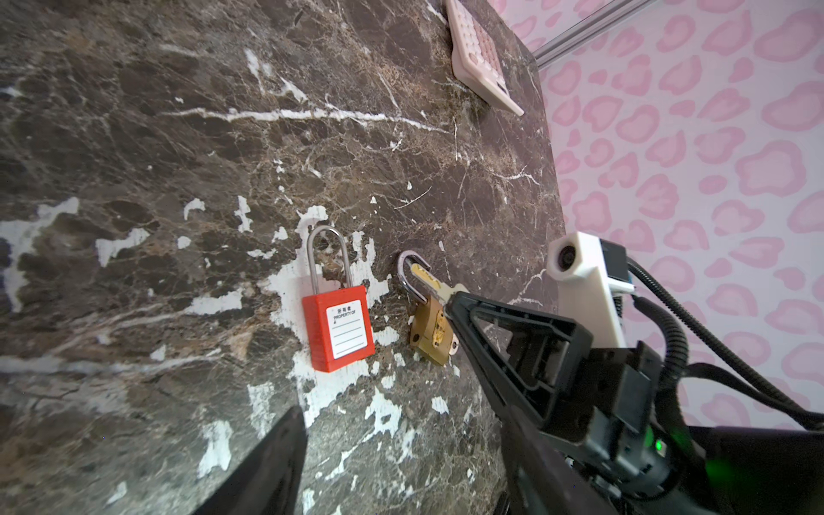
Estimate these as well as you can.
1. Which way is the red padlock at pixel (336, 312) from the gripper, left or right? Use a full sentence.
For alignment with the red padlock at pixel (336, 312), the direction of travel is left.
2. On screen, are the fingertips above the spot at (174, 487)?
Yep.
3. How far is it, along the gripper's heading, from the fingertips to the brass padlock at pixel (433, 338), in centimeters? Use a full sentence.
The approach depth from the fingertips to the brass padlock at pixel (433, 338) is about 13.3 centimeters.
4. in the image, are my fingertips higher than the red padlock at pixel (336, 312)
Nope.
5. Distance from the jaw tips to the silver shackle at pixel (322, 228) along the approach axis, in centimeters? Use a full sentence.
The forward distance from the fingertips along the gripper's axis to the silver shackle at pixel (322, 228) is 12.2 centimeters.
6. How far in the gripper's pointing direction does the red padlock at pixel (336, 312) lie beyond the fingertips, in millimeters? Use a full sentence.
The approach depth from the fingertips to the red padlock at pixel (336, 312) is about 89 millimeters.
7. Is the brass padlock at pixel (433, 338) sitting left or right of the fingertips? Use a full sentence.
The lateral correction needed for the brass padlock at pixel (433, 338) is to the right.
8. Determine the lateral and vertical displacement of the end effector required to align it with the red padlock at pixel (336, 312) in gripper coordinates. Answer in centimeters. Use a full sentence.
The alignment correction needed for the red padlock at pixel (336, 312) in the gripper's frame is 3.9 centimeters to the left and 2.4 centimeters down.
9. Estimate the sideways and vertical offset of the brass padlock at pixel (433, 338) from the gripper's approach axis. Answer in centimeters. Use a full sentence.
The alignment correction needed for the brass padlock at pixel (433, 338) in the gripper's frame is 3.0 centimeters to the right and 8.4 centimeters down.
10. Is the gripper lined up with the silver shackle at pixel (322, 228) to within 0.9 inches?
Nope.
